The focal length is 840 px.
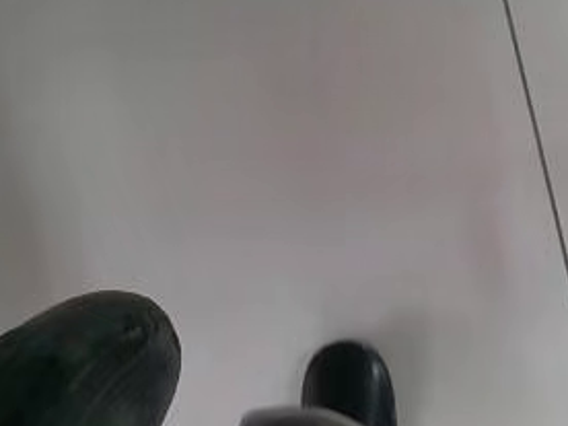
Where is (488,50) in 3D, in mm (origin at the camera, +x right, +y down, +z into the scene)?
(156, -123, 624)

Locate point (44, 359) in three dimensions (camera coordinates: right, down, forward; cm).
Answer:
(-2.2, 1.4, 7.8)

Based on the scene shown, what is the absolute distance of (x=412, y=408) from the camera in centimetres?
59.7

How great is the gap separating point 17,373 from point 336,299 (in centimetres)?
54.1

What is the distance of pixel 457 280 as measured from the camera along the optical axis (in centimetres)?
60.2

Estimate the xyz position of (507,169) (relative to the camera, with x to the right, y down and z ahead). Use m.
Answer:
(0.167, -0.032, 0.612)

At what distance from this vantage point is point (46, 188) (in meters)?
0.66

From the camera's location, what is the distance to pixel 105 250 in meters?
0.64

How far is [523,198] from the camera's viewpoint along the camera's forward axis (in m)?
0.61

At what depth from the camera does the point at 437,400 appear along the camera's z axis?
1.948 ft

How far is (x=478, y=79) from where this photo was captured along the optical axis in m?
0.62

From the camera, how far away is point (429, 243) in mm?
608

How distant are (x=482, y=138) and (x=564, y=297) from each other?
132 millimetres

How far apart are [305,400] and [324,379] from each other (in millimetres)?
20

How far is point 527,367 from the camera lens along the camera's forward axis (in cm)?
58.7

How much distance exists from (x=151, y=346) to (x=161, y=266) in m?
0.55
